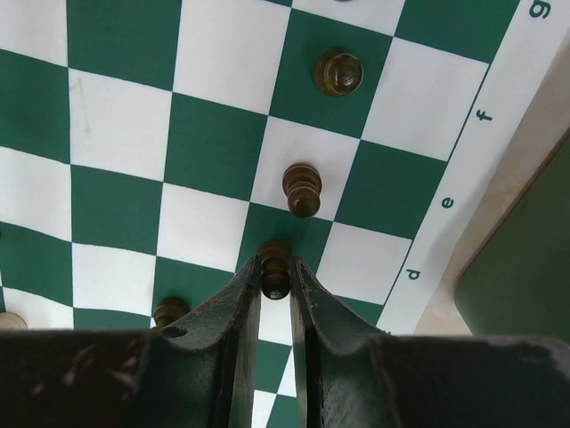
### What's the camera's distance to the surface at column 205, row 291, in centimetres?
Its depth is about 16.8 centimetres.

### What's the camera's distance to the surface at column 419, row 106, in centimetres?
Its depth is about 13.1 centimetres.

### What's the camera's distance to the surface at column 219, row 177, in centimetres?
Its depth is about 14.4 centimetres.

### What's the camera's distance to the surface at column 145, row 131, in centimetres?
Its depth is about 13.6 centimetres.

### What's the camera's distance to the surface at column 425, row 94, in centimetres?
Its depth is about 12.9 centimetres.

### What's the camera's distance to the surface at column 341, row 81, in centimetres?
Its depth is about 10.4 centimetres.

